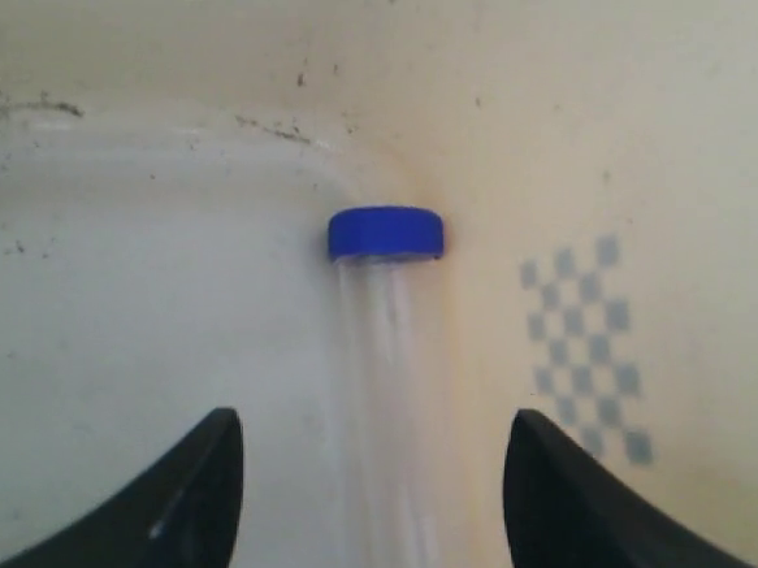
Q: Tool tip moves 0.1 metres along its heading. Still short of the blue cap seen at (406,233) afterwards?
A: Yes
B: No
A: B
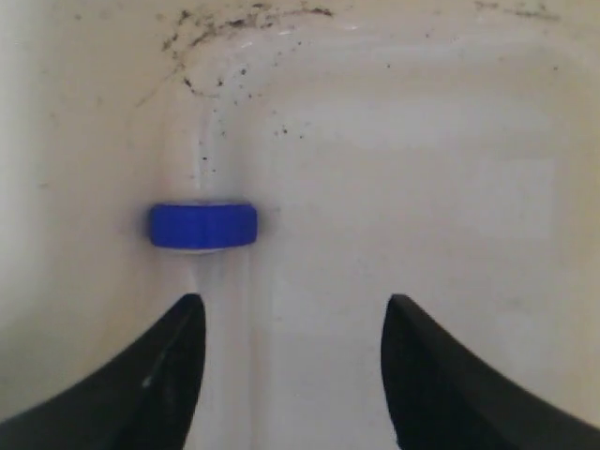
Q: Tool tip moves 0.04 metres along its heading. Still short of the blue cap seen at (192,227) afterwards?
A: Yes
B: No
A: B
